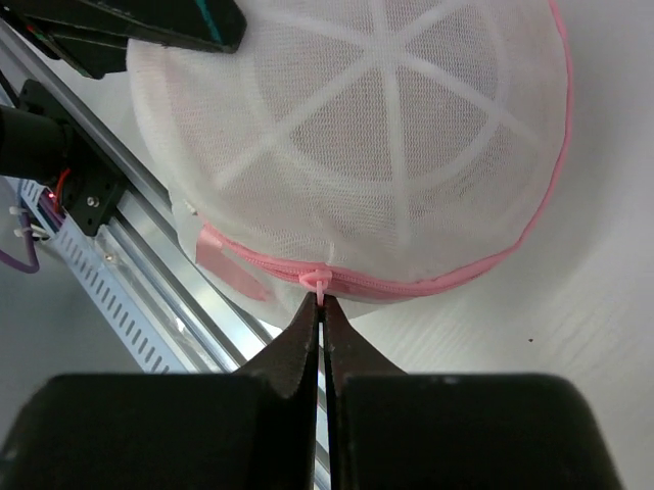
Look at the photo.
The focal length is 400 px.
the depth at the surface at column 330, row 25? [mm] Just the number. 131
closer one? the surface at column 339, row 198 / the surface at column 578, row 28 surface at column 339, row 198
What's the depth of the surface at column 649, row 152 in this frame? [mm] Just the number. 189
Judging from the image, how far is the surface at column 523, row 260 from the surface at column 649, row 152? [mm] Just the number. 76
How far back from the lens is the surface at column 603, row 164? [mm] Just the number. 198
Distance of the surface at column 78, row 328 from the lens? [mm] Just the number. 392
